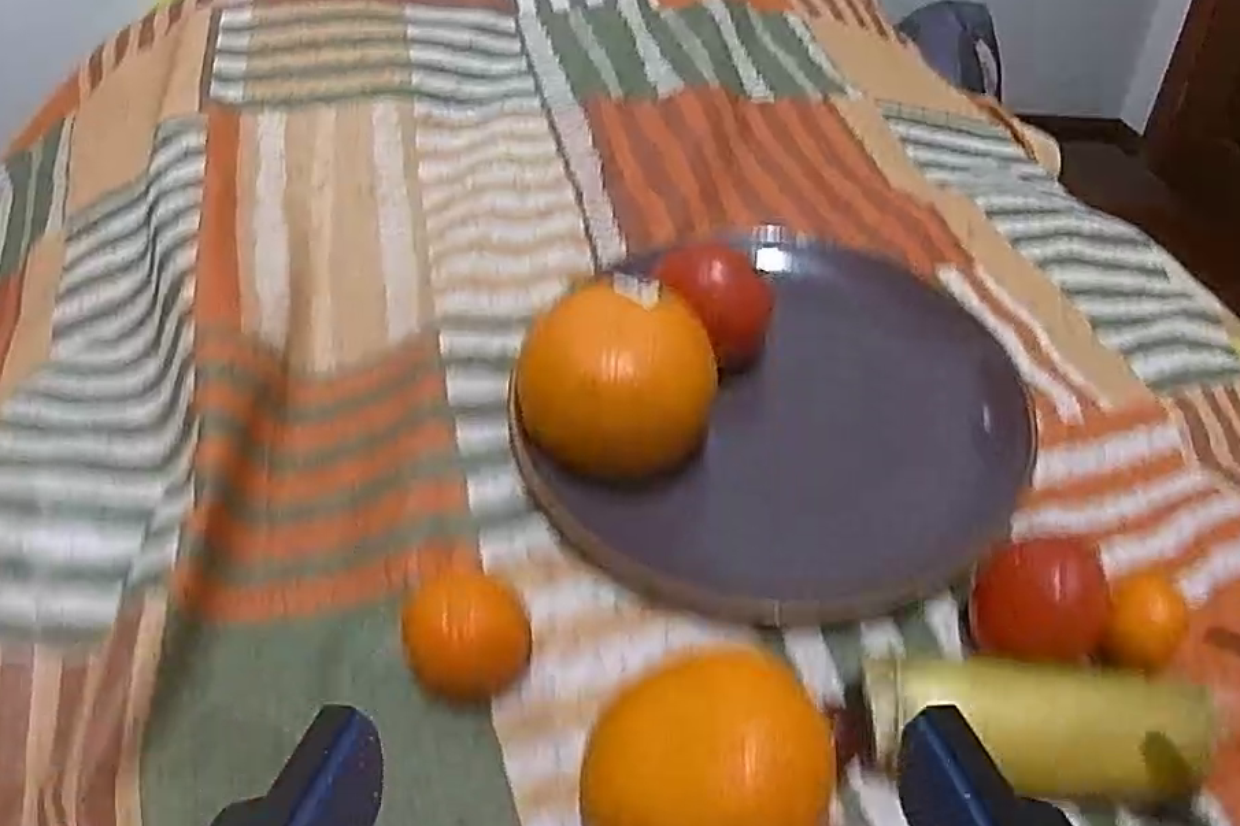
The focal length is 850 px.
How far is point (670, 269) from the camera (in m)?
0.307
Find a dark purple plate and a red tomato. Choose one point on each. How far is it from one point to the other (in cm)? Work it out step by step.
Dark purple plate: at (859, 491), depth ≈ 29.0 cm
Red tomato: at (718, 297), depth ≈ 30.3 cm
Difference in the image plane ≈ 8.6 cm
Depth difference = 30.3 − 29.0 = 1.3 cm
Distance = √(difference in the image plane² + depth difference²) = √(8.6² + 1.3²) = 8.7 cm
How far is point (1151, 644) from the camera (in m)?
0.224
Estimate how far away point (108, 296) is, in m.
0.353
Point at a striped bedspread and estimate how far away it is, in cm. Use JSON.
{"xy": [314, 328], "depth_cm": 34.2}
